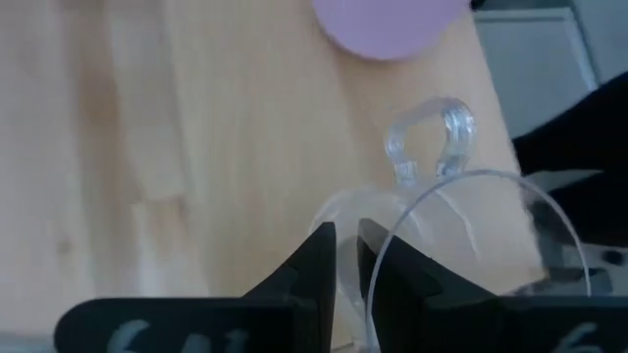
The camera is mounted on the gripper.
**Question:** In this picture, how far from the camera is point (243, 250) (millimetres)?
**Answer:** 153 millimetres

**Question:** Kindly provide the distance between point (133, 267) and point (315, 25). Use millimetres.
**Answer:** 245 millimetres

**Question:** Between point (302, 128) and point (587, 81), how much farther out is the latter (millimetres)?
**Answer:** 1204 millimetres

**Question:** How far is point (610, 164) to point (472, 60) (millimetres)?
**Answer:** 557 millimetres

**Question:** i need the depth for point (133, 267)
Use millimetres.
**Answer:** 273 millimetres

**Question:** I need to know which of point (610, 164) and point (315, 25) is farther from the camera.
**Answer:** point (610, 164)

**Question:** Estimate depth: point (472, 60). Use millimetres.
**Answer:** 202 millimetres

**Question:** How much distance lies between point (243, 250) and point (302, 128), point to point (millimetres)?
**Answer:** 69 millimetres

